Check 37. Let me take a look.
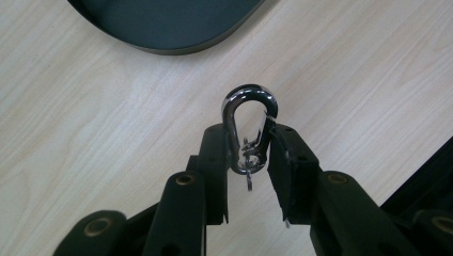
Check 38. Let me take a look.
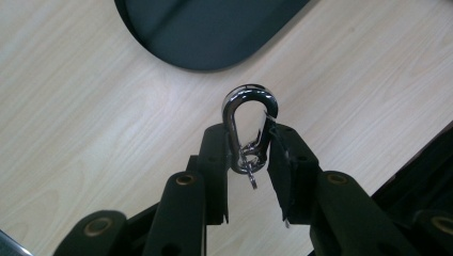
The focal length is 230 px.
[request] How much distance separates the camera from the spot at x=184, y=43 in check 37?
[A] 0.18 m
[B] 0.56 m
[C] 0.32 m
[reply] A
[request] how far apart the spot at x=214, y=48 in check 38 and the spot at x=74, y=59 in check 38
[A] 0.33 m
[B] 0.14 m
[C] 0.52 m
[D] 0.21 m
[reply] B
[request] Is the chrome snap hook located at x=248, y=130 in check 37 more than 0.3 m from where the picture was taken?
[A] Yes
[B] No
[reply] B
